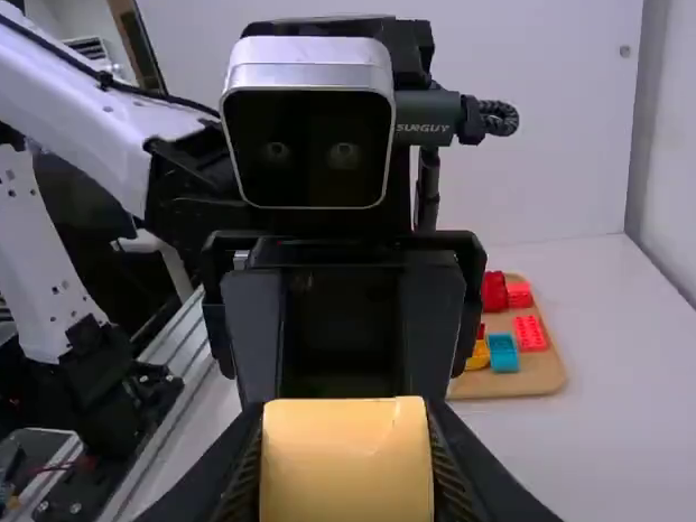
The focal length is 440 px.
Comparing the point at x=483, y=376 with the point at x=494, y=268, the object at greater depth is the point at x=494, y=268.
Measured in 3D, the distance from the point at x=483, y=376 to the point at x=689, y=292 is 14 inches.
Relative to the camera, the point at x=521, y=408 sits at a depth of 20 inches.
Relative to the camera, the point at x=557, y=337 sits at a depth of 23 inches.
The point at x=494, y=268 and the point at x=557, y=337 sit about 8 inches from each other.
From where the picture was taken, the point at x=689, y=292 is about 25 inches away.
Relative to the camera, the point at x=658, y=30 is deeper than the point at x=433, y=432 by 22 inches.
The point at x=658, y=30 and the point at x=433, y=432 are 32 inches apart.
